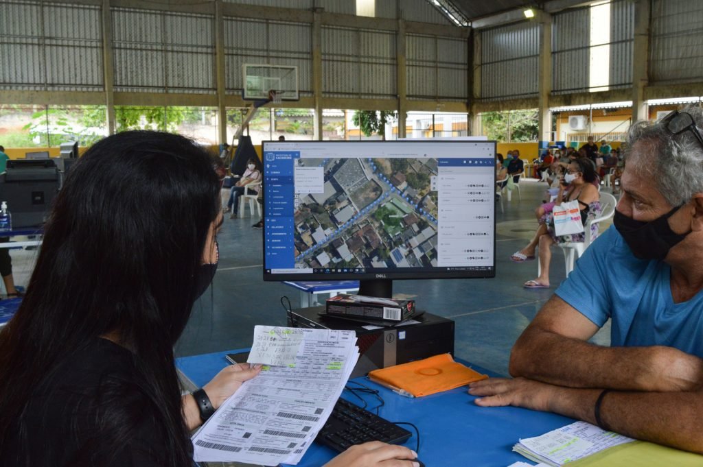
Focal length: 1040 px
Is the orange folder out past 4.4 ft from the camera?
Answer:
yes
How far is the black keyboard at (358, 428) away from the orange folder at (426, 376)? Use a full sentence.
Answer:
A string stretched from the black keyboard at (358, 428) to the orange folder at (426, 376) would measure 1.0 ft.
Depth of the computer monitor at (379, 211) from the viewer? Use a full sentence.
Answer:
In this image, the depth of the computer monitor at (379, 211) is roughly 7.4 ft.
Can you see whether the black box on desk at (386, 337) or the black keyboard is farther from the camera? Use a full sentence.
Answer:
Depth comparison of the black box on desk at (386, 337) and the black keyboard: the farther is the black box on desk.
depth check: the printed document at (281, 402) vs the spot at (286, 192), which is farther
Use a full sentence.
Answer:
Between the printed document at (281, 402) and the spot at (286, 192), the object deeper in the scene is the spot at (286, 192).
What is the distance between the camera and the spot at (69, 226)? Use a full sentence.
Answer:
From the lens, the spot at (69, 226) is about 4.7 ft away.
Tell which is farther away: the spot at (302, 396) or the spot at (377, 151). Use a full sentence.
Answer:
In terms of distance to the camera, between the spot at (302, 396) and the spot at (377, 151) the larger belongs to the spot at (377, 151).
